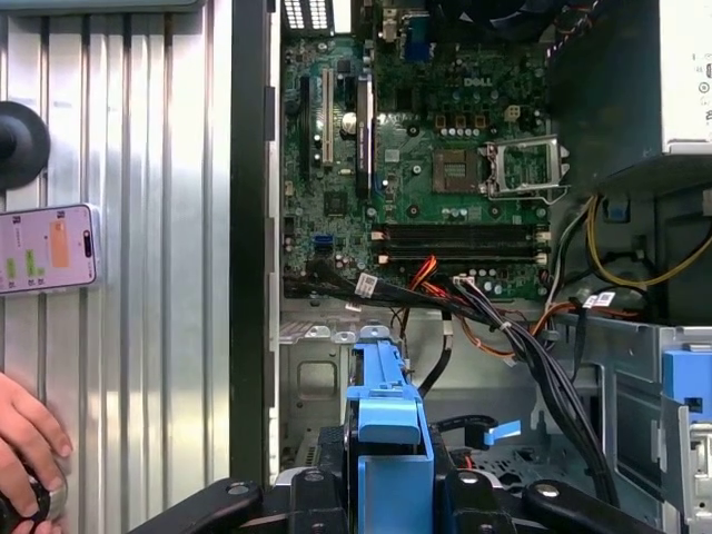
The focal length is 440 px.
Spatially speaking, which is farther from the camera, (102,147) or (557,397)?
(102,147)

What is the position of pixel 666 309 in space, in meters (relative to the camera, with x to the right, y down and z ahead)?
(0.283, 0.034, 0.395)

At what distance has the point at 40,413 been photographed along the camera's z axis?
1.322 feet

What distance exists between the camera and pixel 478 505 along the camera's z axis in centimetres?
9.6

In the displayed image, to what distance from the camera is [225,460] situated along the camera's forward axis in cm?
41.1

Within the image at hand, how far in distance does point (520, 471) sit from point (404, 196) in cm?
26.3

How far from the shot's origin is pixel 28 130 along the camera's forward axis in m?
0.411

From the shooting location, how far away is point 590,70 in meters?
0.347

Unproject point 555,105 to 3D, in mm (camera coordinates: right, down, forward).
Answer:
(185, -153, 402)

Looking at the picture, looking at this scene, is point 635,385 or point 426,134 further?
point 426,134

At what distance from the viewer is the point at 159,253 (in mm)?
417

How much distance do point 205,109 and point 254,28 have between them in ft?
0.648

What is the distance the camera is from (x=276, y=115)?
0.255 m

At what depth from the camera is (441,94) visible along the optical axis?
0.408 metres

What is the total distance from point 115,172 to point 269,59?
0.246 metres

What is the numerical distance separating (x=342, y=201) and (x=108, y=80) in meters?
0.256

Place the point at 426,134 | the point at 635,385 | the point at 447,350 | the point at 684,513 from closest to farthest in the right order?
1. the point at 684,513
2. the point at 635,385
3. the point at 447,350
4. the point at 426,134

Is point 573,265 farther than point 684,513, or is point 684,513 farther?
point 573,265

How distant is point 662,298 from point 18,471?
0.584 metres

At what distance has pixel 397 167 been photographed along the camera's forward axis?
406mm

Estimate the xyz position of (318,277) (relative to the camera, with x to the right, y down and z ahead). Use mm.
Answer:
(-29, 5, 361)

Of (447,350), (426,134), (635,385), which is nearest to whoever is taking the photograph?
(635,385)

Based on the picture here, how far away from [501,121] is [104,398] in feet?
1.492
